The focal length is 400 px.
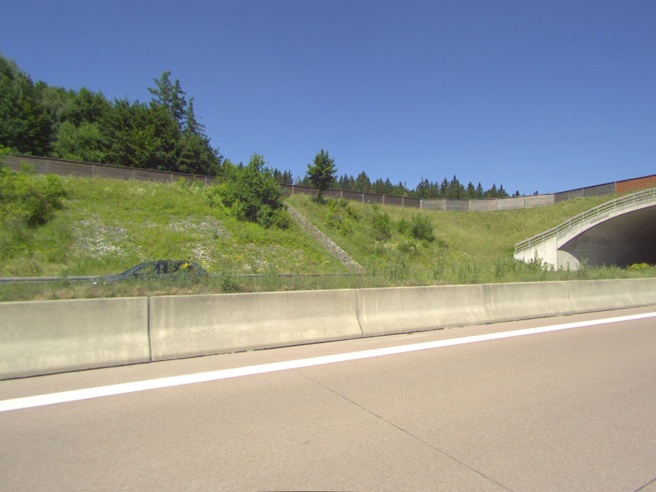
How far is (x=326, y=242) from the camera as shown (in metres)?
41.2

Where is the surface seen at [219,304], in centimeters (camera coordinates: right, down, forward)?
(-161, 83, 592)

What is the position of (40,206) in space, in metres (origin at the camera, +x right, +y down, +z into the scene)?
(-20.57, -2.76, 27.91)

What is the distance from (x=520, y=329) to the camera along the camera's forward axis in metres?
8.02

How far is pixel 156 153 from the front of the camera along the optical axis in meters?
54.1

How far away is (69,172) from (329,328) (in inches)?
1654

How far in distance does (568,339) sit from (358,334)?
3.68 metres

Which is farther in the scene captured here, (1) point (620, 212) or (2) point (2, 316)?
(1) point (620, 212)

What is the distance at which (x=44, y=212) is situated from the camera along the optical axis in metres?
27.7

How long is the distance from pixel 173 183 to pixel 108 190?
7.01 meters

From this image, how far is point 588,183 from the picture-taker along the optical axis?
2291 inches

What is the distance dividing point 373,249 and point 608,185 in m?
39.2

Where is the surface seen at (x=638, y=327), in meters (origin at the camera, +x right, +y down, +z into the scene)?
(6.43, 1.62, 8.70)

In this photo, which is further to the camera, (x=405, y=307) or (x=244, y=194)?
(x=244, y=194)

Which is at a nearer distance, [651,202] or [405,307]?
[405,307]

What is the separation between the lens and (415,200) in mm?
67660

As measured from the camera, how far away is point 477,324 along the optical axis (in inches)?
330

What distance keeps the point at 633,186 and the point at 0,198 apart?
68916 mm

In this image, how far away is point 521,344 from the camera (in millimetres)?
6742

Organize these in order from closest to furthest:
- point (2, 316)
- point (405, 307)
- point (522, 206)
point (2, 316)
point (405, 307)
point (522, 206)

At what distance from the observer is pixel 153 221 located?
3356 cm

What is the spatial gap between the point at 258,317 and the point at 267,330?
0.24 m

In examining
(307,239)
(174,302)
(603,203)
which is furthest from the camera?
(603,203)
